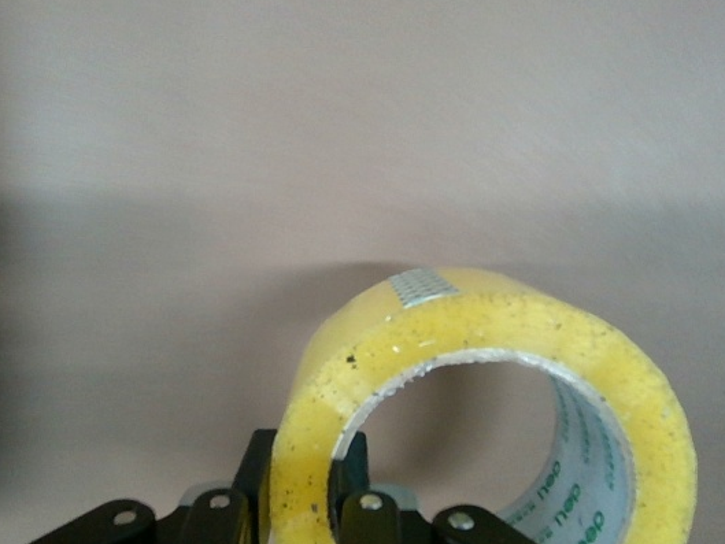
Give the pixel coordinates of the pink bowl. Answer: Not visible.
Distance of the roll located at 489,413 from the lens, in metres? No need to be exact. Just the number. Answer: 0.23
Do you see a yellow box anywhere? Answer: No.
